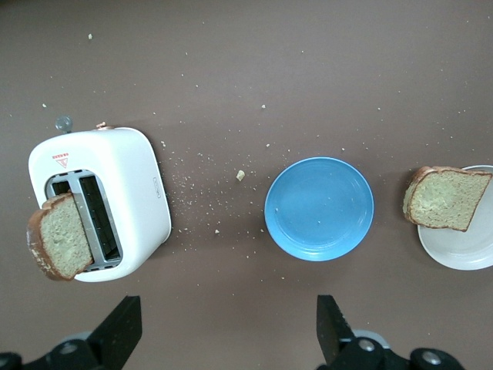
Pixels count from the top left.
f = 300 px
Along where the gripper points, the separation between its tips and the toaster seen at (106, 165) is 251 millimeters.
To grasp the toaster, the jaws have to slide left.
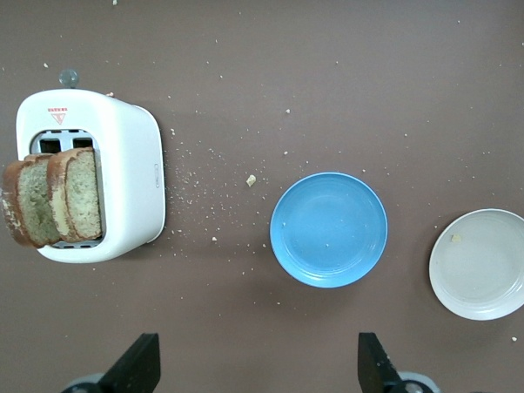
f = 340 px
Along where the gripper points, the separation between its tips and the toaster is 261 millimeters.
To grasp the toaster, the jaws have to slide left.
